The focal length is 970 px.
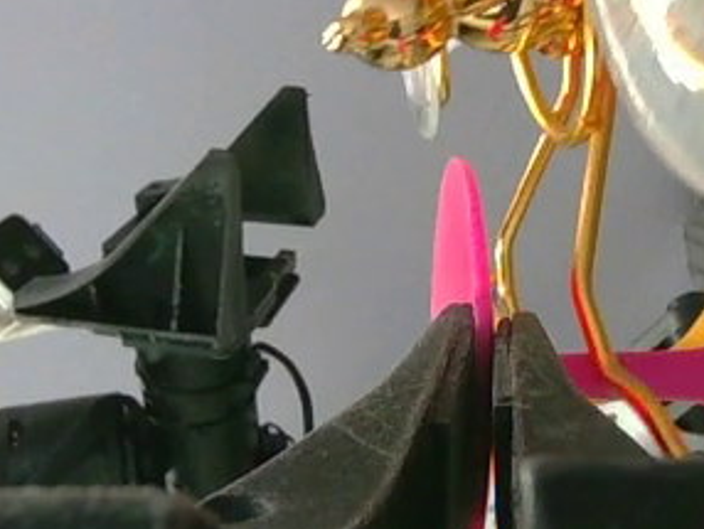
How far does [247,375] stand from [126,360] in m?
0.410

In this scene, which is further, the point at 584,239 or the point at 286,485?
the point at 584,239

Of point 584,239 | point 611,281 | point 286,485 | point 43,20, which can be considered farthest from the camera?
point 611,281

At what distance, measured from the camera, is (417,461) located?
3.44 inches

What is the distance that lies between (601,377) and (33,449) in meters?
0.399

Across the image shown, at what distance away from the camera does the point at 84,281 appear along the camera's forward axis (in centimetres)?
44.3

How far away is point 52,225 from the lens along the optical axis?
862mm

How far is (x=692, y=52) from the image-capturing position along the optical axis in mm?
98

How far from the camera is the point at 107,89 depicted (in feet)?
2.776

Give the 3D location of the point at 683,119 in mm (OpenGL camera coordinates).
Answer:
(36, 16, -100)

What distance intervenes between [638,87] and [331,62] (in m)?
0.760

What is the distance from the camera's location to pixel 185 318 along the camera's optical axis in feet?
1.428

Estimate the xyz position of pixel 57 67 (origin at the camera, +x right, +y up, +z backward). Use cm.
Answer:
(-23.8, 16.4, -84.2)

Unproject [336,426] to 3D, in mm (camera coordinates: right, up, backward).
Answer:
(-1, -16, -98)

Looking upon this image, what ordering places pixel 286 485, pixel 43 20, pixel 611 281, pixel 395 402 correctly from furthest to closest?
pixel 611 281, pixel 43 20, pixel 395 402, pixel 286 485

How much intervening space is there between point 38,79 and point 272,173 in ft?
1.353

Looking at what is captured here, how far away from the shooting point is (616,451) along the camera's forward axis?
3.35 inches

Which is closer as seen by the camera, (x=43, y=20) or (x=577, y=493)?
(x=577, y=493)

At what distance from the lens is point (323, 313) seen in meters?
0.886

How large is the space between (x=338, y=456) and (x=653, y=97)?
0.174ft

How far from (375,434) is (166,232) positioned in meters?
0.346

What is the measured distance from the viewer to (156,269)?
17.16 inches
